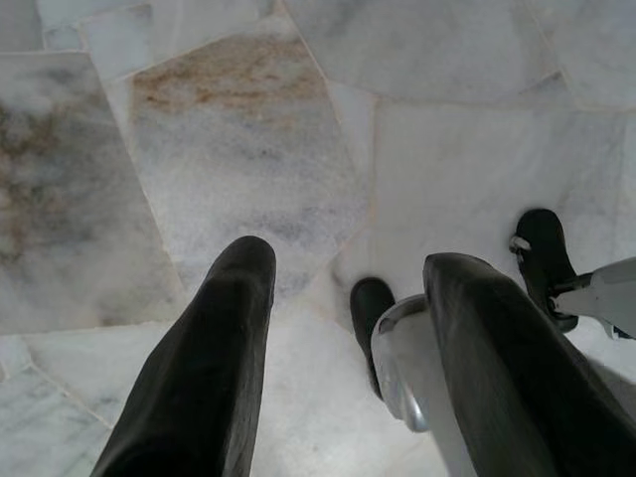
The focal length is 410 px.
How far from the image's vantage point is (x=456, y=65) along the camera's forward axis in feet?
1.980

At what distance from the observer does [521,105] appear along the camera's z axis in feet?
2.004

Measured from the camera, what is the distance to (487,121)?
2.004 ft

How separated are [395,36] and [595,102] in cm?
32.4

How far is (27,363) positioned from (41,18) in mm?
518

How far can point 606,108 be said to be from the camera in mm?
615

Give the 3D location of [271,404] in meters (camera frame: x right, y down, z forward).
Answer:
(-0.079, 0.260, 0.630)

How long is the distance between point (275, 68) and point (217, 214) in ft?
0.769

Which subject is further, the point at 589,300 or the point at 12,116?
the point at 12,116

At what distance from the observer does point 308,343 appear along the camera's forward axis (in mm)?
626

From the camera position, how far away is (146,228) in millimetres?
610

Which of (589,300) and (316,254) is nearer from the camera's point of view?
(589,300)

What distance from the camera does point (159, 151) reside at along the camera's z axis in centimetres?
60.4

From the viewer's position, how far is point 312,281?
0.621 meters

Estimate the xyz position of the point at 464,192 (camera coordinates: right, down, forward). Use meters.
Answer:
(0.217, -0.070, 0.617)

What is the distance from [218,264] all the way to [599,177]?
2.306 ft

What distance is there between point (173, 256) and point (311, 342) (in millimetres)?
248

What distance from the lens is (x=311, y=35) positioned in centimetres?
59.5

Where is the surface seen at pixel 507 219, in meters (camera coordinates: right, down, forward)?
(0.285, -0.030, 0.622)

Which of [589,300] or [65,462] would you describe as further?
[65,462]

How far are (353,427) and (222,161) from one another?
461 millimetres
